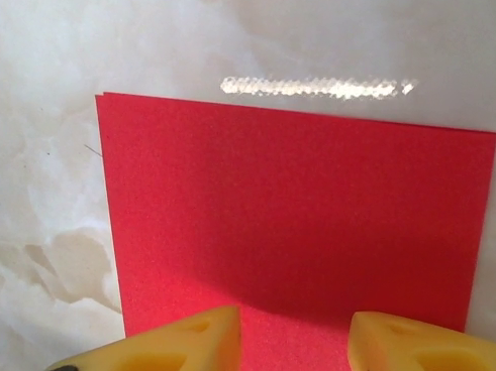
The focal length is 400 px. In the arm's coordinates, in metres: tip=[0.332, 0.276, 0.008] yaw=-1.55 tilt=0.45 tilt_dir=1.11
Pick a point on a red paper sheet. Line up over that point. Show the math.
Red paper sheet: at (305, 220)
Where the gripper would land: (306, 319)
Offset right in the picture ≈ 0.000 m
Offset up in the picture ≈ 0.026 m
Picture right, in the arm's axes = (cos(yaw), sin(yaw)) = (cos(-1.55), sin(-1.55)) = (0.021, -1.000)
Picture up, in the arm's axes = (-sin(yaw), cos(yaw)) = (1.000, 0.021)
Move = offset right * picture right + offset up * picture up = 0.000 * (0.021, -1.000) + 0.026 * (1.000, 0.021) = (0.026, 0.001) m
New position = tip + move = (0.332, 0.276) + (0.026, 0.001) = (0.358, 0.277) m
Length of the move = sqrt(0.026^2 + 0.001^2) = 0.026 m
Lined up before moving (within 0.02 m)? 0.026 >= 0.02, so no
